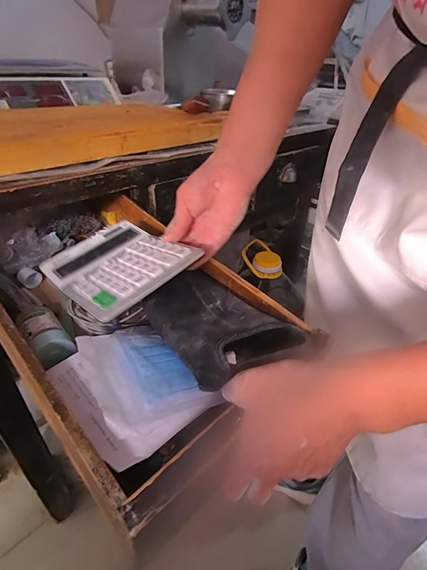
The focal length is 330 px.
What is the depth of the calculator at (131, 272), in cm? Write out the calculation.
Edge pixels: (95, 317), (199, 248)
Real size ≈ 16.5 cm
Size in the image = √((199 − 95)² + (317 − 248)²) = 125 px
Distance from the camera = focal length × real size ÷ size in the image = 330 × 16.5 ÷ 125 = 43.6 cm
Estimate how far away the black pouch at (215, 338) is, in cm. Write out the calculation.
Edge pixels: (183, 271), (258, 366)
Real size ≈ 13.7 cm
Size in the image = √((258 − 183)² + (366 − 271)²) = 121 px
Distance from the camera = focal length × real size ÷ size in the image = 330 × 13.7 ÷ 121 = 37.4 cm
